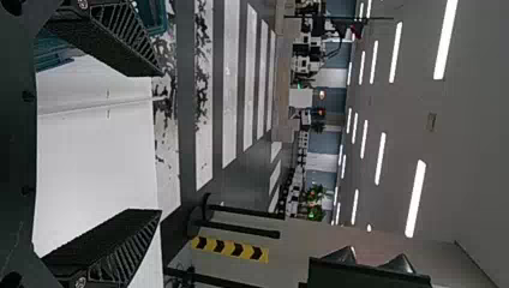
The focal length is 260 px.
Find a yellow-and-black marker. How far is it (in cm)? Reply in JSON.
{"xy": [228, 249], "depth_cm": 253.6}
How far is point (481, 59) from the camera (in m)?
2.622
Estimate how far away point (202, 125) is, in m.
2.658
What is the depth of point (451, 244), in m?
2.720
